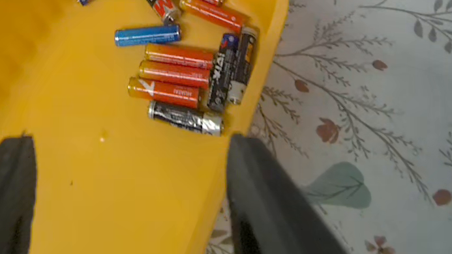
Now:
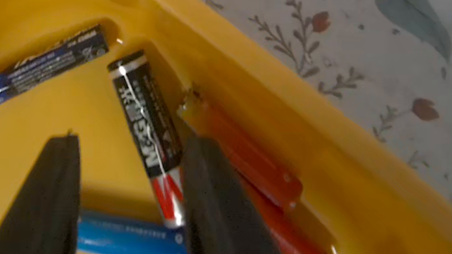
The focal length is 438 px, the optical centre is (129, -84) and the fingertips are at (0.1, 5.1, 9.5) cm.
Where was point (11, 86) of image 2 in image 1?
out of view
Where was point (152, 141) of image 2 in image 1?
out of view
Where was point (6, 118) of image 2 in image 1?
[89, 13]
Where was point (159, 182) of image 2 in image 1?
[156, 3]
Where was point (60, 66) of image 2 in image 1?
out of view
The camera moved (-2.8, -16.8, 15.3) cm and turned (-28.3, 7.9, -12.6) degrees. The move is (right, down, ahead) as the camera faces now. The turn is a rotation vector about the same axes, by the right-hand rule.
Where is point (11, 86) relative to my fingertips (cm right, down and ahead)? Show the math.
Match in image 1: out of view, so can't triangulate
Depth by eye ≈ 14.5 cm
Right of the camera ≈ -3.9 cm
Down from the camera ≈ 5.3 cm
Offset = (right, down, depth) - fingertips = (-3.9, 5.3, 14.5) - (0.1, 5.1, 9.5) = (-4.0, 0.2, 5.0) cm
Would closing now pinch that exact spot? no
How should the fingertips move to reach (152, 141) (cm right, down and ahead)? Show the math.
Match in image 1: out of view, so can't triangulate
Depth by eye ≈ 13.7 cm
Right of the camera ≈ 0.7 cm
Down from the camera ≈ 6.6 cm
Offset = (right, down, depth) - fingertips = (0.7, 6.6, 13.7) - (0.1, 5.1, 9.5) = (0.6, 1.5, 4.2) cm
Would closing now pinch that exact spot? no
